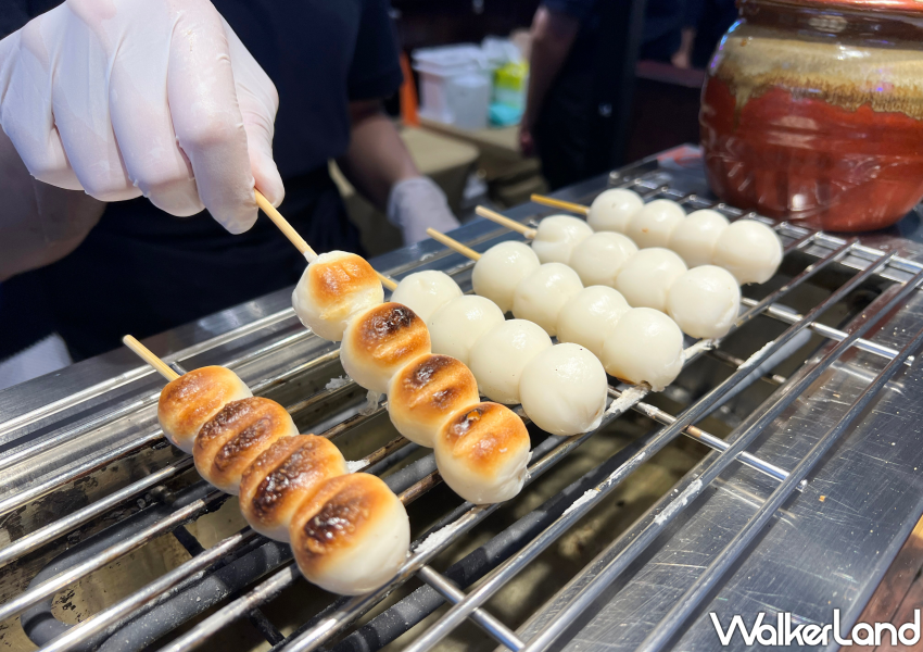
How much farther away does the white plastic container at pixel (455, 85) sit than the spot at pixel (432, 214)? 59.7 centimetres
I'm trying to figure out if the spot at pixel (504, 462) or the spot at pixel (721, 243) is closer to the camera. Which? the spot at pixel (504, 462)
the camera and the spot at pixel (647, 128) less than 70 centimetres apart? no
how far apart the white plastic container at pixel (455, 85) and the spot at pixel (721, 243) 97.0 centimetres
How long would a straight line from the spot at pixel (504, 462) to the spot at pixel (432, 214) be? 46.9 centimetres
